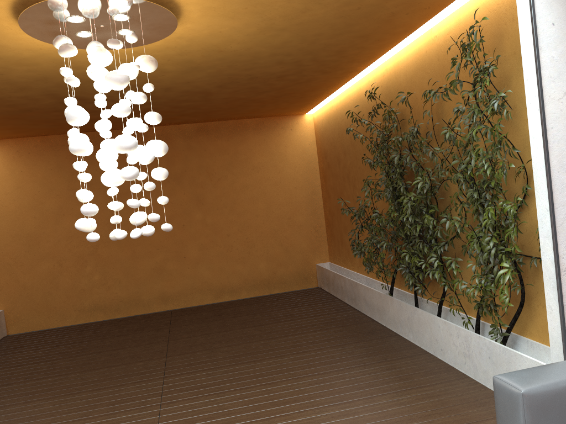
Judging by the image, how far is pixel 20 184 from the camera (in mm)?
7571

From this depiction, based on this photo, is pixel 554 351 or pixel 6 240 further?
pixel 6 240

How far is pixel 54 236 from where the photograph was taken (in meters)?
7.68

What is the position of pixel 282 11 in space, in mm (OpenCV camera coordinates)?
(-6, -1473, 3595)

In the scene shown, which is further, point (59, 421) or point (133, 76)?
point (59, 421)

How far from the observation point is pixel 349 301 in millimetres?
6919

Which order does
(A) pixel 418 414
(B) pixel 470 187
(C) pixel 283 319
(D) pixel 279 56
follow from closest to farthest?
(A) pixel 418 414 → (B) pixel 470 187 → (D) pixel 279 56 → (C) pixel 283 319

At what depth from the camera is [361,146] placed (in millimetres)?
6412

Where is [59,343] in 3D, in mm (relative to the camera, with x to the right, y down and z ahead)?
(-3009, 1779, 6613)

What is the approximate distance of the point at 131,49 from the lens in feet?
13.3

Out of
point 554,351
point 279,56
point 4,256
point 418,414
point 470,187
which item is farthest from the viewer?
point 4,256

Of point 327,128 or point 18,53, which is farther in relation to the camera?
point 327,128

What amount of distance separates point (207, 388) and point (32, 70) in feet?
10.6

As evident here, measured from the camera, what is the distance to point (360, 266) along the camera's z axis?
7.01m

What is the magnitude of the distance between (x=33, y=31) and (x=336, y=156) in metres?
4.90

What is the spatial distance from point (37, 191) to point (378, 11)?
6057mm

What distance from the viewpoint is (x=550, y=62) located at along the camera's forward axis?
287 cm

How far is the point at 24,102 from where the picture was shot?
5.39 meters

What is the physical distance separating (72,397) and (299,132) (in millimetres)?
5438

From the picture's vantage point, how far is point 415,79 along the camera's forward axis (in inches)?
189

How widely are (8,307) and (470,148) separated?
7.05 m

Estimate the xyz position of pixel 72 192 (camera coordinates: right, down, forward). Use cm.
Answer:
(-332, -30, 772)

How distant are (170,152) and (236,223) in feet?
5.22
